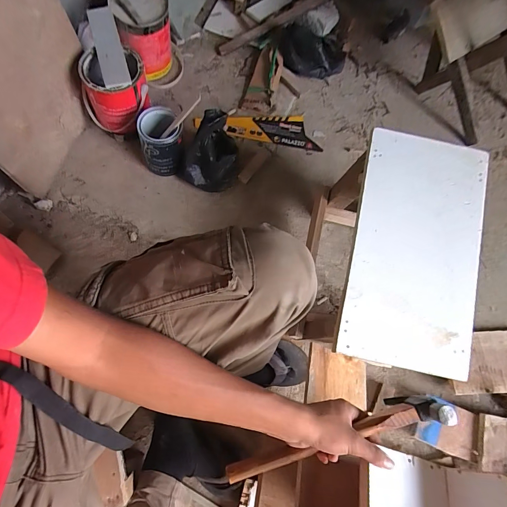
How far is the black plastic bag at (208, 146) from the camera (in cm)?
80.5
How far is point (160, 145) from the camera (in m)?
0.754
